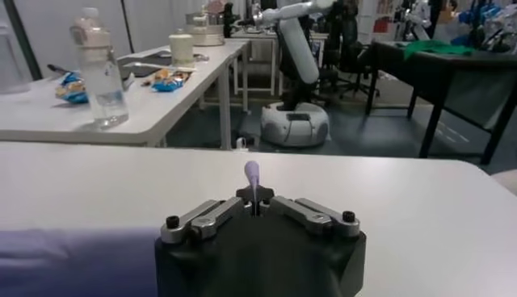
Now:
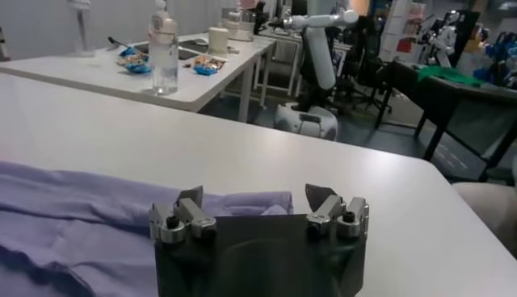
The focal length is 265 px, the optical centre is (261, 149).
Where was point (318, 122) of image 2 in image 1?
[308, 119]
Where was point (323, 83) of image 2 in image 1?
[306, 77]
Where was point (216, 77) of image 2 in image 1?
[180, 91]
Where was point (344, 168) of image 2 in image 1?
[361, 195]
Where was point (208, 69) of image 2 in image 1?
[169, 83]
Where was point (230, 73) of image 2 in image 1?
[198, 85]
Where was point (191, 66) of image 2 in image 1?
[150, 84]
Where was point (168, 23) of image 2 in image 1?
[95, 33]
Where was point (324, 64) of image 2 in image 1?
[304, 57]
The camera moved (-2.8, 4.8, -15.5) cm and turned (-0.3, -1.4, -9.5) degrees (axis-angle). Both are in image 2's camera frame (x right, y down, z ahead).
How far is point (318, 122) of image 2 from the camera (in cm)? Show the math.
Match in image 1: (308, 119)
Lens distortion: small
Corrected for the turn = (308, 119) rotated by (0.3, 1.4, 9.5) degrees = (319, 126)
Shift in y = 126 - 122 = 4 px, too small to triangulate
Depth by eye ≈ 219.3 cm
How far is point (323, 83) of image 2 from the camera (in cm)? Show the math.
Match in image 1: (306, 77)
Lens distortion: small
Corrected for the turn = (306, 77) rotated by (0.3, 1.4, 9.5) degrees = (324, 84)
Shift in x = 324 - 323 = 1 px, too small to triangulate
Depth by eye ≈ 205.2 cm
